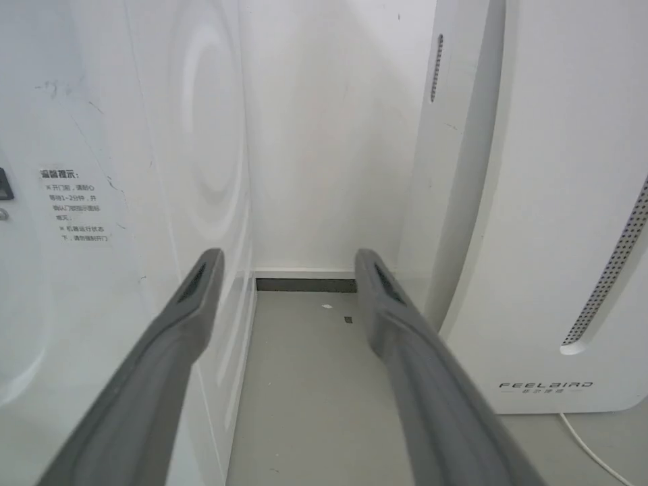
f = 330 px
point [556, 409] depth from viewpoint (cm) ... 60
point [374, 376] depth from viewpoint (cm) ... 66
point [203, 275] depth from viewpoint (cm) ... 10
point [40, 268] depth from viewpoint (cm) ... 22
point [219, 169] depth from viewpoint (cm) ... 42
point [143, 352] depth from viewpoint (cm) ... 7
